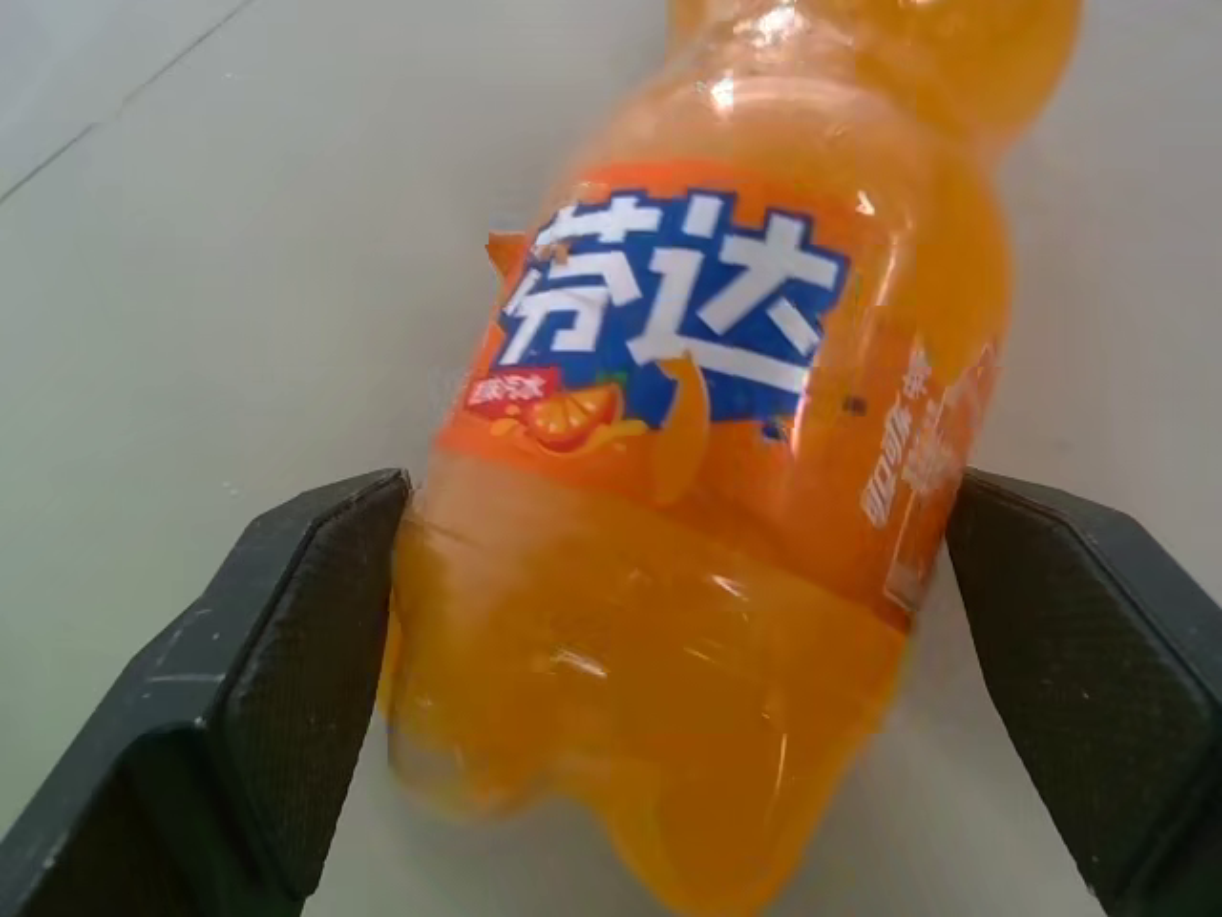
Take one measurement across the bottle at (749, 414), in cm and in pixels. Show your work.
True span ≈ 5.7 cm
Endpoints: (488, 332), (958, 481)
Span in pixels = √((958 − 488)² + (481 − 332)²) = 493 px
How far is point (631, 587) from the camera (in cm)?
7.5
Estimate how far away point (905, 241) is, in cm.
8.0
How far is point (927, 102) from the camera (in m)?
0.091
